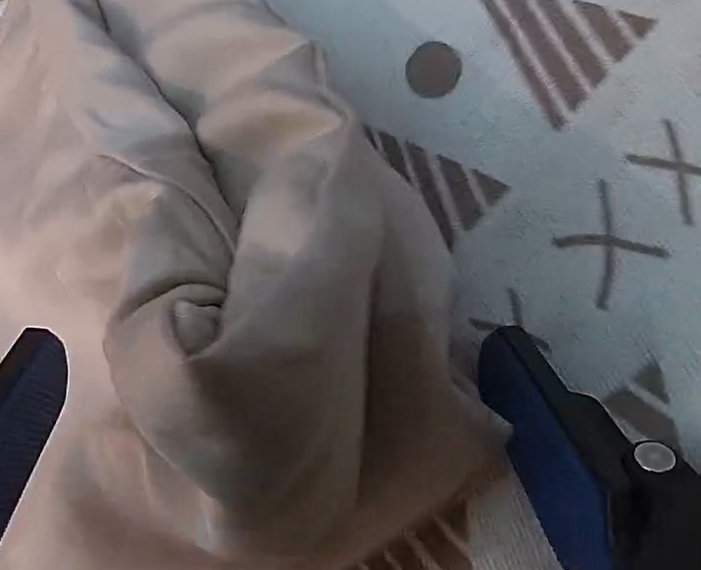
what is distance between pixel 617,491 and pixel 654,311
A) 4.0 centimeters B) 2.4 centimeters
A
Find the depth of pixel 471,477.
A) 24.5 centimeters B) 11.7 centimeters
B
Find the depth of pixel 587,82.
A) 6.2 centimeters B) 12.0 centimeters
B
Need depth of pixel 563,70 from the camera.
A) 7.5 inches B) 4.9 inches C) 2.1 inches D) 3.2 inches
B
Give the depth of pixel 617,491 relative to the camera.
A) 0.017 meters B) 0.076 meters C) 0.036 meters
B
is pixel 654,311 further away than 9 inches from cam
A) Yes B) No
B
